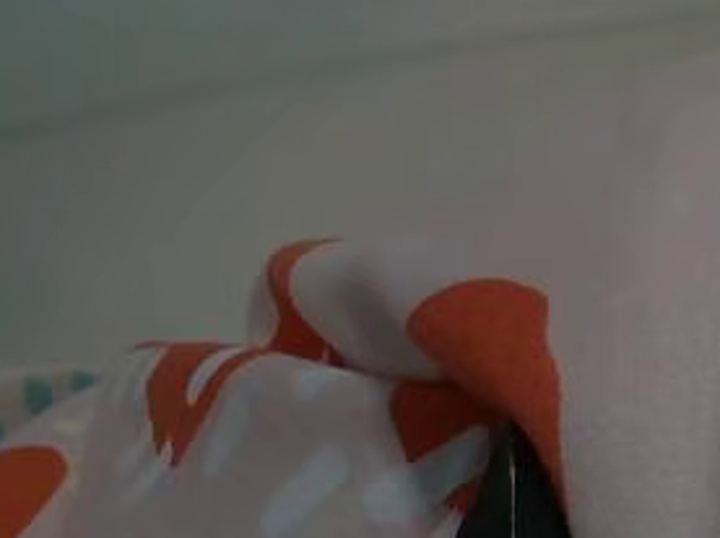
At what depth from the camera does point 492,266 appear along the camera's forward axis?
0.368 feet

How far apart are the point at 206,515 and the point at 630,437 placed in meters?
0.105

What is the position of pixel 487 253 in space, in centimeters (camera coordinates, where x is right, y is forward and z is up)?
(1.4, 11.6, 0.2)

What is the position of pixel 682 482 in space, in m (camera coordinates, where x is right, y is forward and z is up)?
(0.024, 0.077, -0.016)

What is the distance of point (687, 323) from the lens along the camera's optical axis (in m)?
0.089

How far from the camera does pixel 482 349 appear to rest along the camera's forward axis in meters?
0.099

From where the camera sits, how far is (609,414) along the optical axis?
8.2 cm

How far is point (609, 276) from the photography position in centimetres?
9.8

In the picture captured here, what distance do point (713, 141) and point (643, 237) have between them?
0.020m

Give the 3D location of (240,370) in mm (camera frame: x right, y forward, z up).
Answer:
(-19, 179, -17)

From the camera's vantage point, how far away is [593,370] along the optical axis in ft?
0.283

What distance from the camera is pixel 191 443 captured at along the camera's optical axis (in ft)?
0.619

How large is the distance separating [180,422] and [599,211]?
4.24 inches

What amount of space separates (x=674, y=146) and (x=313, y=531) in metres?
0.067

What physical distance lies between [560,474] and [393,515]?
0.153ft

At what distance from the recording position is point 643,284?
0.311 ft

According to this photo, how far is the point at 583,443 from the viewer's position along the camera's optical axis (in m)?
0.081
